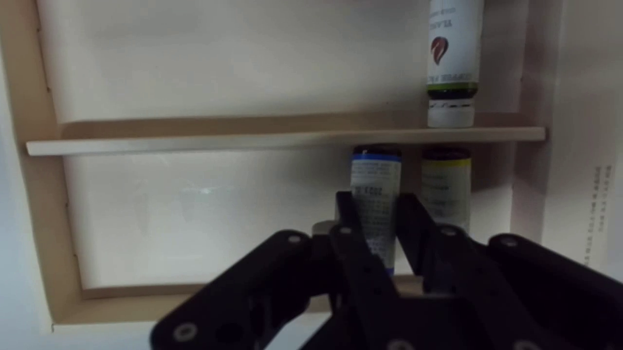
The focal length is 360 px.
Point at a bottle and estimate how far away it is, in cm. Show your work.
Position in the image: (455, 18)
Edges: (428, 62), (478, 64)
Size in the image = √((478 - 428)² + (64 - 62)²) = 50 px
Real size ≈ 2.3 cm
Distance = focal length · real size / size in the image = 360 · 2.3 / 50 = 16.6 cm
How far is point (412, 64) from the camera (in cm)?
18.7
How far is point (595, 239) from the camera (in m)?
0.189
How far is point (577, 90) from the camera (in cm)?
17.3
